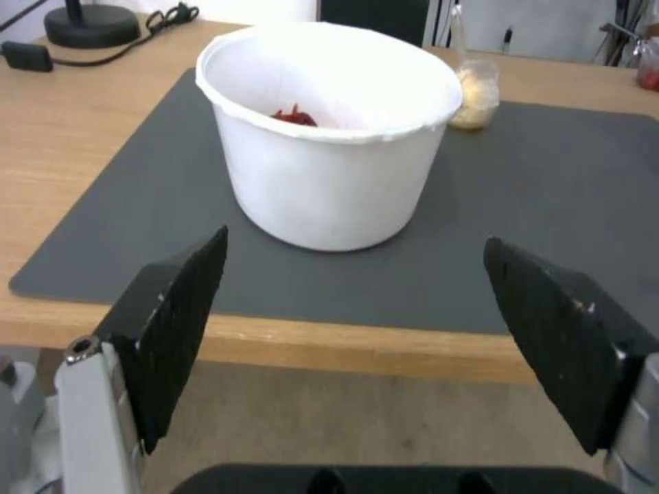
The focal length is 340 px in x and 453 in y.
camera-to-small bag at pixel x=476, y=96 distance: 44.0 centimeters
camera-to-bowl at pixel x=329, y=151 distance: 21.9 centimeters
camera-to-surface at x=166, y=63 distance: 54.5 centimeters
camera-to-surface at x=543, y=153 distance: 44.2 centimeters
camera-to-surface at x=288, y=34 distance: 37.3 centimeters
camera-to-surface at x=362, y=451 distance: 99.3 centimeters
